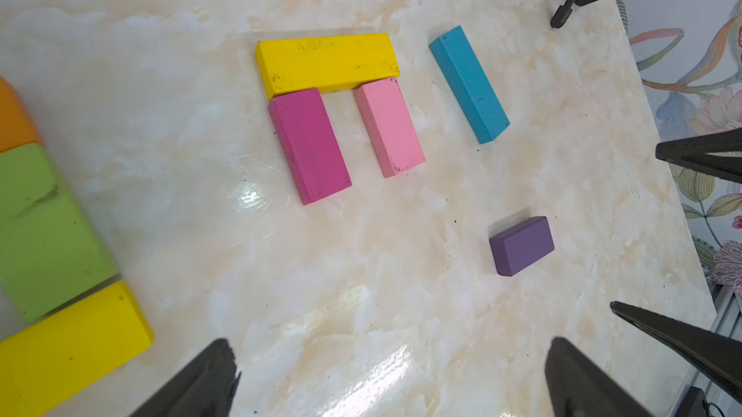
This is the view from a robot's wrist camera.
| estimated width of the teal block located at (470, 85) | 3.0 centimetres |
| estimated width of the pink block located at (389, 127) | 3.1 centimetres |
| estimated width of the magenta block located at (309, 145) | 3.0 centimetres |
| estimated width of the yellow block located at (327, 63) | 3.3 centimetres |
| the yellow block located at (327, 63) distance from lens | 20.6 centimetres |
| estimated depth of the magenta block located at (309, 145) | 19.3 centimetres |
